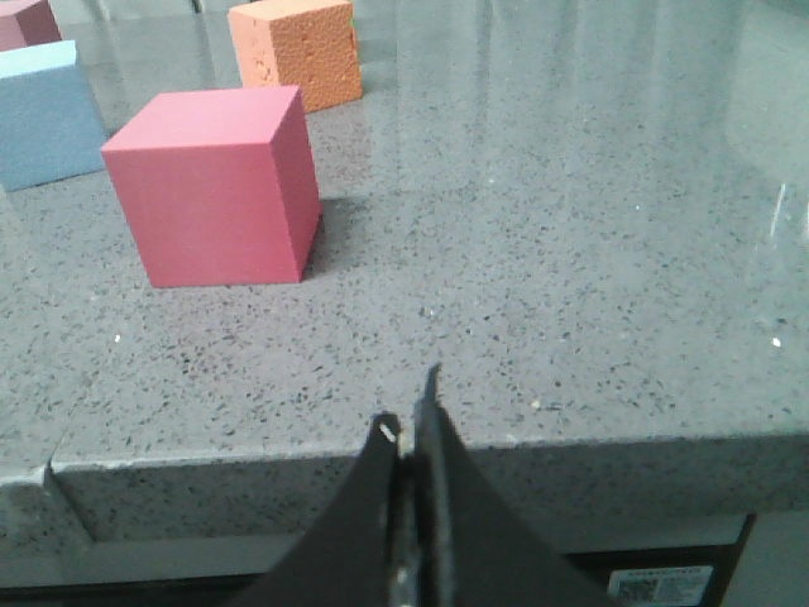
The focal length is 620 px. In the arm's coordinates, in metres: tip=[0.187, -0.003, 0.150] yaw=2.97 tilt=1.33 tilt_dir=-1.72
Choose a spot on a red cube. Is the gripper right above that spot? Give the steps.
Red cube: pixel (216, 186)
Where the gripper would land: (439, 597)
Offset right in the picture: about -0.070 m
Offset up in the picture: about 0.130 m
Picture right, in the arm's axes = (cos(yaw), sin(yaw)) = (cos(2.97), sin(2.97)) = (-0.985, 0.171)
Picture up, in the arm's axes = (-sin(yaw), cos(yaw)) = (-0.171, -0.985)
Move = offset right * picture right + offset up * picture up = -0.070 * (-0.985, 0.171) + 0.130 * (-0.171, -0.985) = (0.047, -0.140) m
Goal = tip + move = (0.187, -0.003) + (0.047, -0.140) = (0.234, -0.143) m
Length of the move = sqrt(0.047^2 + (-0.140)^2) = 0.148 m
Lined up (within 0.02 m)? 0.148 >= 0.02, so no
